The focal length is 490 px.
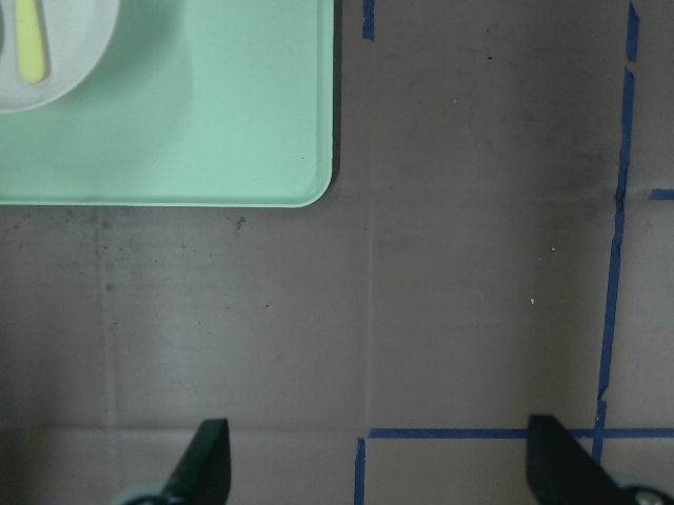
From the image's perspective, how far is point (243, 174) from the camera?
444 millimetres

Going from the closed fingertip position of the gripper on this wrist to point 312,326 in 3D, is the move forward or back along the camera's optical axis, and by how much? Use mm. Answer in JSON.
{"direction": "forward", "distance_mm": 305}

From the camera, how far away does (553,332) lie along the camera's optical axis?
1.540ft

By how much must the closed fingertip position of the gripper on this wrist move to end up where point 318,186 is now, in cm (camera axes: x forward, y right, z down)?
(28.4, -3.0, -11.9)

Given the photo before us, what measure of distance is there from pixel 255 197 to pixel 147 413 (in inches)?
9.32

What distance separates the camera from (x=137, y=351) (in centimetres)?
46.6

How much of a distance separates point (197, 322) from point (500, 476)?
1.106ft

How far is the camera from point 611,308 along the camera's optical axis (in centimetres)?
46.6

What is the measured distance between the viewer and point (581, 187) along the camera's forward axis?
1.476 ft

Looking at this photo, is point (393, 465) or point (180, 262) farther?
point (393, 465)

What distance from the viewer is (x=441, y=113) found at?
440mm

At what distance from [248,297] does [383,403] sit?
16.8 cm

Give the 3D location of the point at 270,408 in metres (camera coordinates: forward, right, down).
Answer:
(0.477, -0.067, 0.151)

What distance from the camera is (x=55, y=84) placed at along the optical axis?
428 mm

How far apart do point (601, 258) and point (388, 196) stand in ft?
0.690

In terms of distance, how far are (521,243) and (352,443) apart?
0.833 ft

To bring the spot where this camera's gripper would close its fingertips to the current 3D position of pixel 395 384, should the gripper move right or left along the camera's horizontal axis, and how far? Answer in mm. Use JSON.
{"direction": "right", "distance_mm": 43}

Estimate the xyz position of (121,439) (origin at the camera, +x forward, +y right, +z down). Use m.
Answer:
(0.478, -0.213, 0.182)

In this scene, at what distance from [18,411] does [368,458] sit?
0.344 meters

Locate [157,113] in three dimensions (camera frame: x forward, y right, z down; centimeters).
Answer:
(43.4, -16.1, -12.6)

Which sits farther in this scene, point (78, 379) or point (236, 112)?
point (78, 379)

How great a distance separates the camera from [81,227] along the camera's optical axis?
17.68 inches

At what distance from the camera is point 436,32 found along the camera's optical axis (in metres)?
0.430

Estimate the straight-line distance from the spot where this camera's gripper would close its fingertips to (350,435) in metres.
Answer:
0.343

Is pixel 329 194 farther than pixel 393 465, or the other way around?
pixel 393 465
